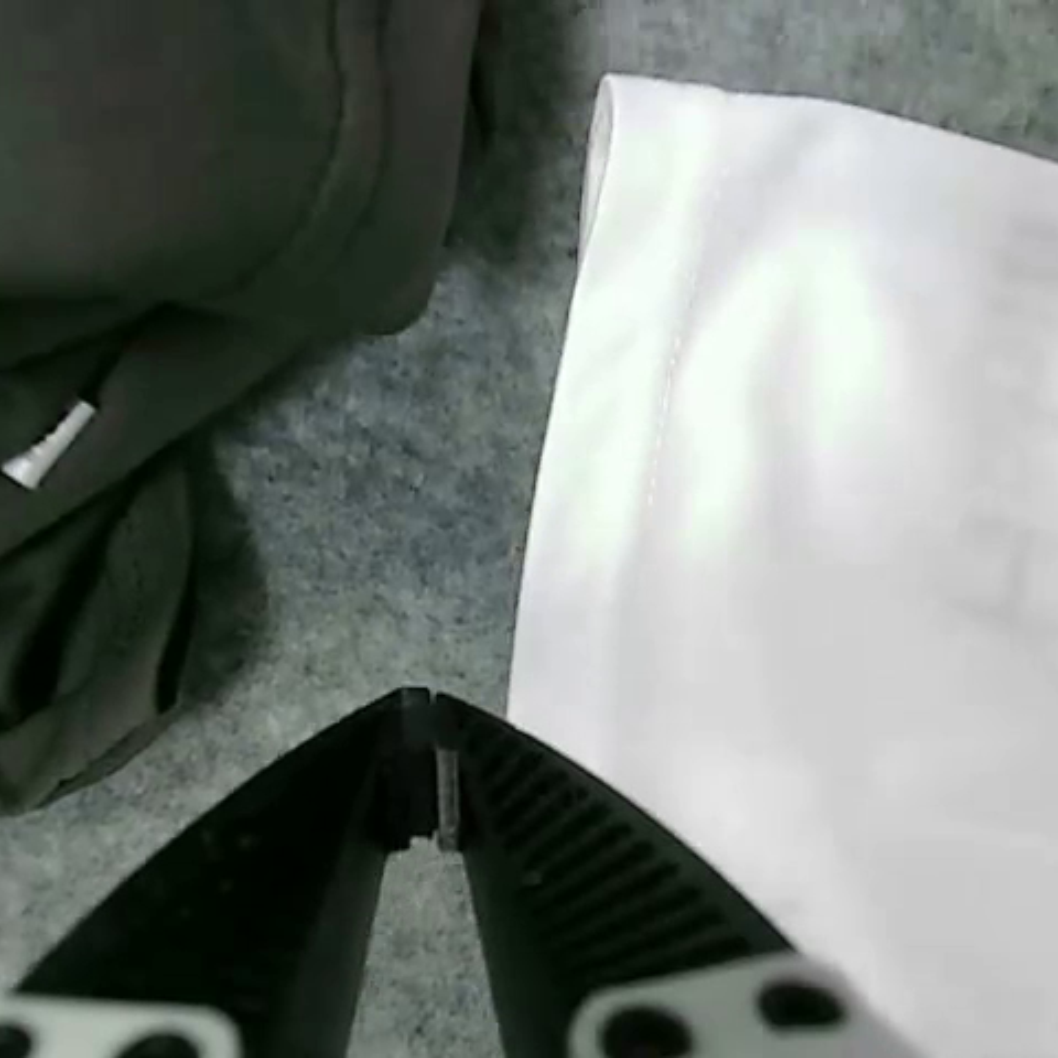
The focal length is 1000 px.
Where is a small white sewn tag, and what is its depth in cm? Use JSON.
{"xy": [40, 448], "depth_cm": 13.3}
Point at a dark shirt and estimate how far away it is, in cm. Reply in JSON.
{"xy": [73, 133], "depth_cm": 8.0}
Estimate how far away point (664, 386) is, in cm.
16.0
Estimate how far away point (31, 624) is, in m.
0.15
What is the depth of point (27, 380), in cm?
12.7
